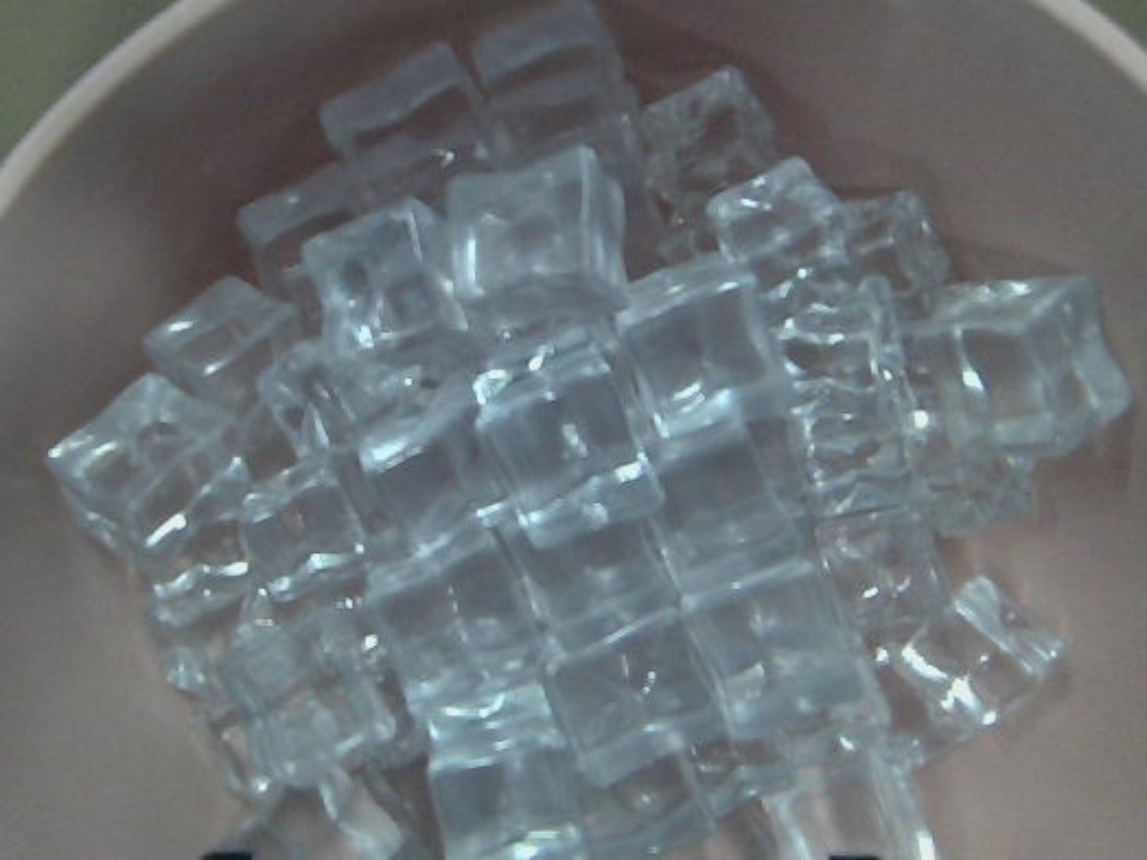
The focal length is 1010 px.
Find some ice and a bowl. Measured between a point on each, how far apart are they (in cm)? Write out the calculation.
Ice: pixel (406, 132), depth ≈ 16.2 cm
Bowl: pixel (16, 727), depth ≈ 15.6 cm
Gap across the image ≈ 11.1 cm
Depth gap = 16.2 - 15.6 = 0.6 cm
Total distance = sqrt(gap across the image^2 + depth gap^2) = sqrt(11.1^2 + 0.6^2) = 11.1 cm
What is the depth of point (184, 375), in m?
0.177
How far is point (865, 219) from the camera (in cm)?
17.1
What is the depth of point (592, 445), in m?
0.160
